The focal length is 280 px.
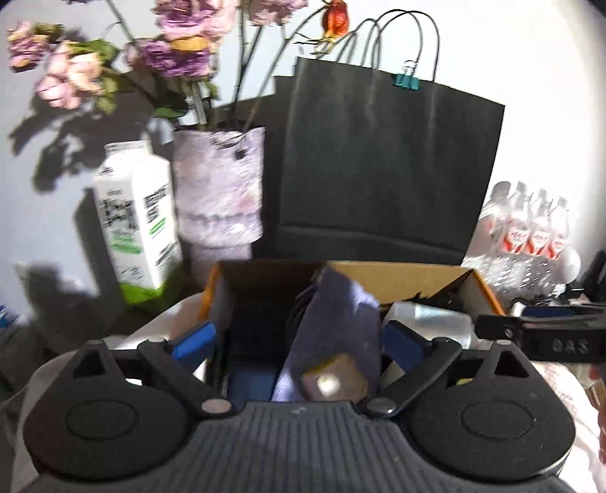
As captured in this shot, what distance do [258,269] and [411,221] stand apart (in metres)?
0.191

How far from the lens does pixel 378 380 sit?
0.237 metres

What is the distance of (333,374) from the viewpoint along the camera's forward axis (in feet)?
0.706

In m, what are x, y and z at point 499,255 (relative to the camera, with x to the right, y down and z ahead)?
(0.373, 0.003, 0.435)

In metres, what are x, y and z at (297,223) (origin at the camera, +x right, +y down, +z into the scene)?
(-0.003, -0.037, 0.339)

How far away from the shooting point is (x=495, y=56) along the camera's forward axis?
10.77 inches

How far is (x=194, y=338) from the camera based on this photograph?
11.9 centimetres

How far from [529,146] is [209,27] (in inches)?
19.46

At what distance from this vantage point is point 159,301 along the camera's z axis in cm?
34.9

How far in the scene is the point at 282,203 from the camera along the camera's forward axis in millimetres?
327

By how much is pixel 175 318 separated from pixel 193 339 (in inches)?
6.56

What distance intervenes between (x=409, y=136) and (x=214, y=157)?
0.719 feet

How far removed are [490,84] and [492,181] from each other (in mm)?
165

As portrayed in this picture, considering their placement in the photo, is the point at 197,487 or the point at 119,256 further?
the point at 119,256

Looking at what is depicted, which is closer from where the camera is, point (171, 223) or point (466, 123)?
point (466, 123)

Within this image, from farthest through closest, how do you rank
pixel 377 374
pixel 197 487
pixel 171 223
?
pixel 171 223 → pixel 377 374 → pixel 197 487

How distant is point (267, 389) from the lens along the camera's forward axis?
0.222 metres

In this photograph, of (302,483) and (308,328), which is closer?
(302,483)

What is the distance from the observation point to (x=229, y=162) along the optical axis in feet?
0.981

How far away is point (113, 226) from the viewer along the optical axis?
29.1 centimetres

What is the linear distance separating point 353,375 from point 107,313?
735mm

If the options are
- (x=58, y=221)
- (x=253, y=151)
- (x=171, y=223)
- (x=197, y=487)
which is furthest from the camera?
(x=58, y=221)

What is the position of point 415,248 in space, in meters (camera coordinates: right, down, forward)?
(0.146, -0.007, 0.341)
